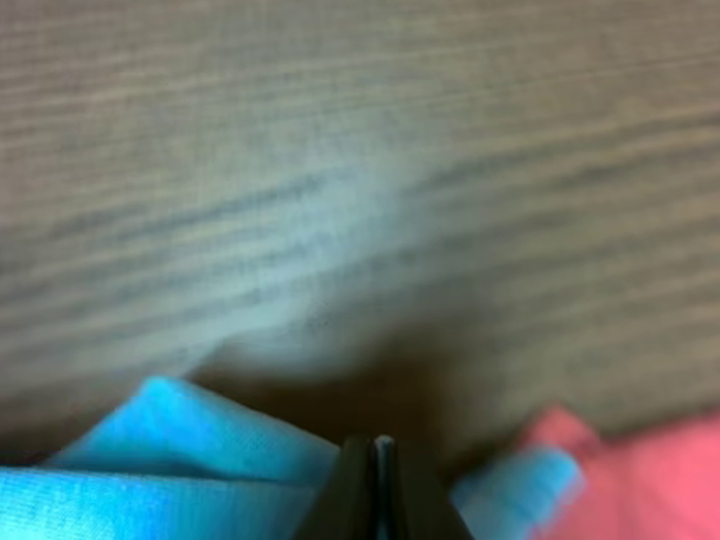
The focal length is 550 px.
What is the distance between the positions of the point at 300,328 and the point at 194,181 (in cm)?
5.1

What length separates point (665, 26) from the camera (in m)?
0.16

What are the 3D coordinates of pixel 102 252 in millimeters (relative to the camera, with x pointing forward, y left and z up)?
(152, 71, 5)

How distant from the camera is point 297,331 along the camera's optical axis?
0.15 metres

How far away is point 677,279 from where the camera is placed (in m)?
0.16

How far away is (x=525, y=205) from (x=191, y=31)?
108 mm

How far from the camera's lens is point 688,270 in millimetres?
156

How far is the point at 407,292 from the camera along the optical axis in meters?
0.15

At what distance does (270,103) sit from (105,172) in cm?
5.0

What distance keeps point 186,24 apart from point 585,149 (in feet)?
0.40

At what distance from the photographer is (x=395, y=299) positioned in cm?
15.3

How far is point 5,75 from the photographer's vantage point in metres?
0.15

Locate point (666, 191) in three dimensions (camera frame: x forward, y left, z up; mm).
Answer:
(157, -91, 23)

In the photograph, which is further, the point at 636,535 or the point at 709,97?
the point at 709,97

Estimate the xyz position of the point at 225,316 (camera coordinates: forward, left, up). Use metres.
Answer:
(0.152, 0.037, -0.013)

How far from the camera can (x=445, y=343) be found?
153mm

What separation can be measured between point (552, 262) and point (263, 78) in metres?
0.10

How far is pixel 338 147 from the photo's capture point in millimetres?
156

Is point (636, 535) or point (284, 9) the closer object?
point (636, 535)

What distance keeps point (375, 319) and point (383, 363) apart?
0.01m
